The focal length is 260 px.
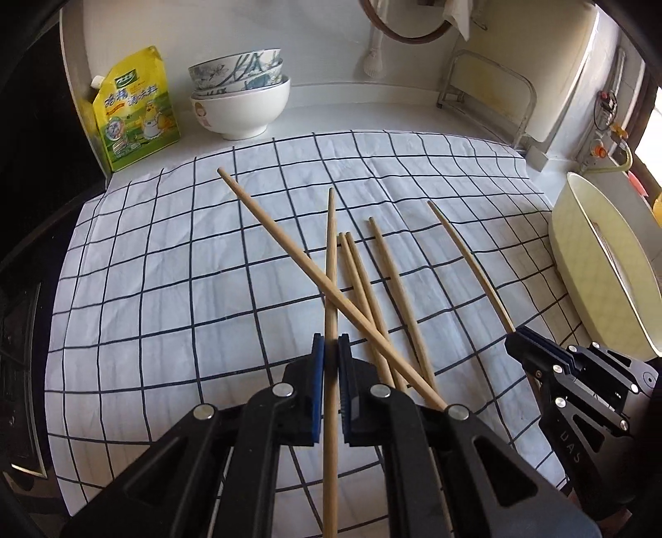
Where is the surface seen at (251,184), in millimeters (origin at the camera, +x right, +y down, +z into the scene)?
(-78, -92, 230)

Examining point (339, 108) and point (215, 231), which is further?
point (339, 108)

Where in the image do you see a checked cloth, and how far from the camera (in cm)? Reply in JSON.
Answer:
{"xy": [165, 289], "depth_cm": 16.6}

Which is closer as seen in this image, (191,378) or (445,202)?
(191,378)

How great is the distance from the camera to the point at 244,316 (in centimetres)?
16.1

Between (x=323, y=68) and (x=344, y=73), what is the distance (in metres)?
0.043

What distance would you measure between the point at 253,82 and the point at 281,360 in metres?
0.280

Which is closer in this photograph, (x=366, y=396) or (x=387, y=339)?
(x=366, y=396)

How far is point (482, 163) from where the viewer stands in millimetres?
301

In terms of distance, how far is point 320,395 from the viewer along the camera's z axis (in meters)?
0.078

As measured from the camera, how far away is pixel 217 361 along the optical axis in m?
0.143

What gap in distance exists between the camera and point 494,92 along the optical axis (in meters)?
0.309

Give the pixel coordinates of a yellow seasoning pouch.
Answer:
(135, 110)

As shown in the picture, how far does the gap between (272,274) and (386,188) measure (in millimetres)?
147

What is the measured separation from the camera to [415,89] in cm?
40.2

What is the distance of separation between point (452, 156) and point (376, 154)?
118 millimetres

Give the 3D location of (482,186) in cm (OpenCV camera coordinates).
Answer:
(19.8, -11.9, 27.2)

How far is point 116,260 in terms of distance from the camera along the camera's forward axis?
0.572 feet

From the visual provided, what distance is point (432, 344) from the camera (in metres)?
0.158
